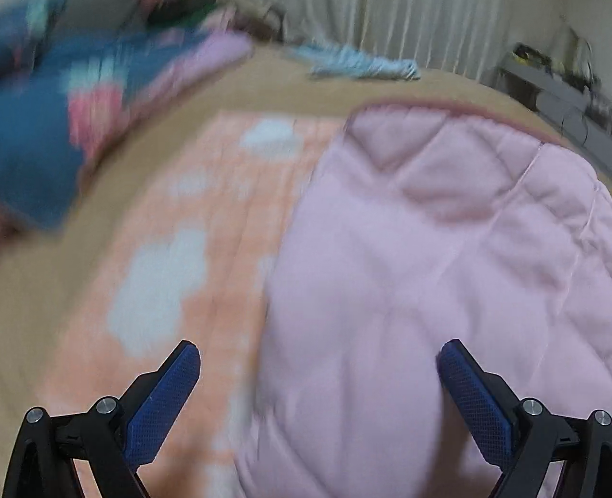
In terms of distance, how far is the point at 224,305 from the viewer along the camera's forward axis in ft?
0.771

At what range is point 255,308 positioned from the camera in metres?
0.234

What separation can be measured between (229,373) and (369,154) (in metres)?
0.187

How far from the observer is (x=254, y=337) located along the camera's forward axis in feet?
0.705

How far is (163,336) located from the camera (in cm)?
21.0

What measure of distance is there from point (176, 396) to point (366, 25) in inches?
104.70

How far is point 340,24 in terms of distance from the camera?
6.219 ft

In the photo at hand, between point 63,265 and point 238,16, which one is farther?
point 238,16

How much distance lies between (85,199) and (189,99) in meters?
0.410

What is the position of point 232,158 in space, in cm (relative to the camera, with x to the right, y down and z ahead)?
(-10.5, -13.0, 40.1)

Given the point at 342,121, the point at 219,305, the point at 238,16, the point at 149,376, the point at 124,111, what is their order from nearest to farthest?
the point at 149,376 < the point at 219,305 < the point at 124,111 < the point at 342,121 < the point at 238,16

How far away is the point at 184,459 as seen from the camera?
141 millimetres

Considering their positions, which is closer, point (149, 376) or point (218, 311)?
point (149, 376)

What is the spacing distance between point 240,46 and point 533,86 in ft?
7.424

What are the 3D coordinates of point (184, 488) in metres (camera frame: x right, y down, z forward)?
(-0.079, 0.147, 0.127)

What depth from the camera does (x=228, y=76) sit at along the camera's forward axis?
0.800 metres

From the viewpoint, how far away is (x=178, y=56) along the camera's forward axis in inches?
23.95

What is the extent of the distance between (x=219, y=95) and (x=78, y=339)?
0.642 m

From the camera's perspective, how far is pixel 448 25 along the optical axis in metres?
1.748

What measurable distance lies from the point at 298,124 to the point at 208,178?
208 mm

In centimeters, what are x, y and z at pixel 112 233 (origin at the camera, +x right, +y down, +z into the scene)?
(-23.2, -2.2, 29.9)

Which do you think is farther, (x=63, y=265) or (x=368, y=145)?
(x=63, y=265)

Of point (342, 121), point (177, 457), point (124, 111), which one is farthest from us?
point (342, 121)
